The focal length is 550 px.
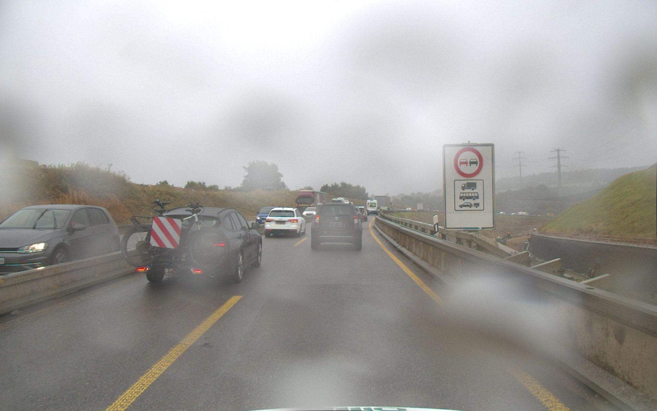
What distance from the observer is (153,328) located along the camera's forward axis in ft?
22.6

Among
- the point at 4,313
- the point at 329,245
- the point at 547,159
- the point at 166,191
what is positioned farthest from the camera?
the point at 166,191

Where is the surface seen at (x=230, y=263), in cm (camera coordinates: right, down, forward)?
(-173, 97, 926)

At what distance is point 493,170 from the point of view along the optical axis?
13.5 meters

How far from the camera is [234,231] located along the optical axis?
30.9 ft

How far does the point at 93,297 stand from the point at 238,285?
2.27 metres

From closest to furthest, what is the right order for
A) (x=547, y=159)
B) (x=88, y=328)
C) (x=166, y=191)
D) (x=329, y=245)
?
(x=88, y=328) < (x=547, y=159) < (x=329, y=245) < (x=166, y=191)

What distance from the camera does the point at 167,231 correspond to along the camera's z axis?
9027 millimetres

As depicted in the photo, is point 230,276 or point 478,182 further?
point 478,182

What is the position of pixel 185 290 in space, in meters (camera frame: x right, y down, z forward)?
(-2.41, 1.37, 8.99)

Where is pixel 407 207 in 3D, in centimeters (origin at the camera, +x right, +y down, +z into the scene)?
(183, 12, 1370)

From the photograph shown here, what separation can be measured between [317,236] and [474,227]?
6.57 metres

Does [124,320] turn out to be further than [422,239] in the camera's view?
No

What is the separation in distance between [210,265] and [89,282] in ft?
6.14

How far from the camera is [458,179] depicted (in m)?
13.5

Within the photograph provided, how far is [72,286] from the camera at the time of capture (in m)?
9.24

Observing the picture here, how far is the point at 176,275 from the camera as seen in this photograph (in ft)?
29.6

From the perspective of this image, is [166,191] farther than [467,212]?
Yes

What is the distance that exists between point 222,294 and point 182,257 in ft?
2.90

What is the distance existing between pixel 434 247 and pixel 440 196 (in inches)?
47.2

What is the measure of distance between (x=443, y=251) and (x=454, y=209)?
1.00m

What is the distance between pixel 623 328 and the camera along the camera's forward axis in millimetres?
4314

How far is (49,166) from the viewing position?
3985 centimetres
